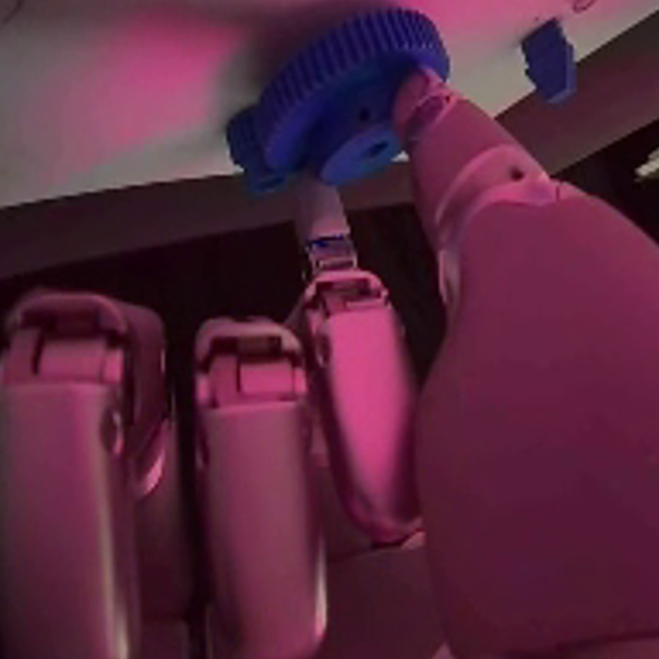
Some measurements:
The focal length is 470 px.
Q: Could you figure out which of the gear at pixel 334,101 and the spot at 616,25 is farther away? Reply in plain English.
A: The spot at 616,25 is more distant.
Q: Could you figure out which of the spot at 248,97 and the spot at 53,114 is farther away? Reply in plain English.
A: The spot at 248,97 is more distant.
Q: Could you figure out which of the spot at 169,1 and the spot at 310,39 is farther away? Reply in plain English.
A: The spot at 310,39 is more distant.
Q: Could you figure out which of the spot at 207,163 and the spot at 166,29 is farther away? Reply in plain English.
A: The spot at 207,163 is more distant.
Q: Distance of the gear at pixel 334,101 relative to the spot at 166,29? A rough figure will do. Reply in plain English.
A: 2 inches
Q: What's the as-the-crow-flies distance from the spot at 248,97 to the spot at 310,39? A rough figure will do. Reply in plain English.
A: Close to 1 inch.
